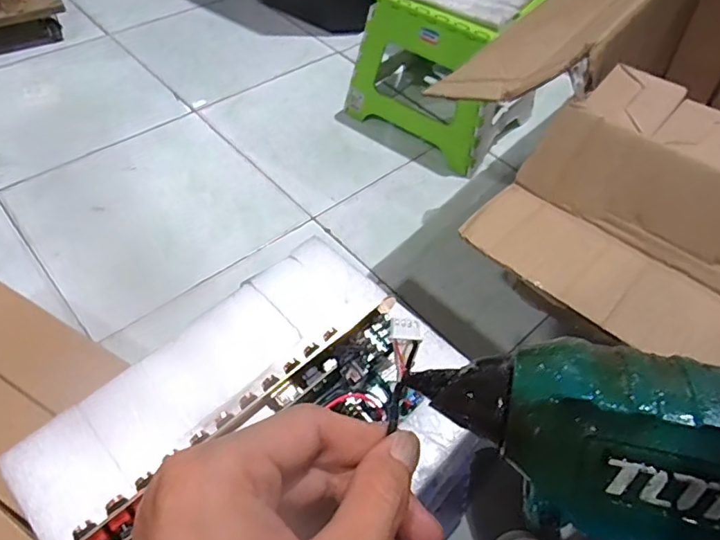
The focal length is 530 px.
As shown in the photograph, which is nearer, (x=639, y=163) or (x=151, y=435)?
(x=151, y=435)

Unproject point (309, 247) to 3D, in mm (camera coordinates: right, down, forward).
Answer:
(-45, -20, 470)

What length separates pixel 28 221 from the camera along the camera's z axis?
2.902 feet

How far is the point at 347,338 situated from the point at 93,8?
1341 mm

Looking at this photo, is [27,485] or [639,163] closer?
[27,485]

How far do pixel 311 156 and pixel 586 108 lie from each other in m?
0.611

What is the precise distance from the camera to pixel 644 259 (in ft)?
1.509

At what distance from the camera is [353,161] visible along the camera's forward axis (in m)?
1.014

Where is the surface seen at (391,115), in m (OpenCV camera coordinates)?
(0.063, -0.310, 1.046)

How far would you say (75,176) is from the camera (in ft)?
3.122

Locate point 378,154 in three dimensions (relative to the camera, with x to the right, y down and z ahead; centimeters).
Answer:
(3.6, -22.9, 103.2)

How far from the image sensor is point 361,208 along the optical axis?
942 millimetres

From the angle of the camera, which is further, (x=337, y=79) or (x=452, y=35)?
(x=337, y=79)

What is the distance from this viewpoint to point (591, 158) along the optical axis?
486 millimetres

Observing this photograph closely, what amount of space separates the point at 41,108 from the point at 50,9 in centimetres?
26.1

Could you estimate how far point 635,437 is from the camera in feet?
0.495

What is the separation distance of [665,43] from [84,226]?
3.058 feet

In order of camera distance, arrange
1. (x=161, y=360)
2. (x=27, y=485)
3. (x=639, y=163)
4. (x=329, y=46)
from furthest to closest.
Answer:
(x=329, y=46) → (x=639, y=163) → (x=161, y=360) → (x=27, y=485)

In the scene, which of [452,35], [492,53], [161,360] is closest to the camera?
[161,360]

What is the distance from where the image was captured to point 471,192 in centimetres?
98.1

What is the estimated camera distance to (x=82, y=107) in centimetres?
107.7

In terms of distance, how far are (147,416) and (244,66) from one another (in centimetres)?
99.6

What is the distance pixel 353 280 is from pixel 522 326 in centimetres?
41.4
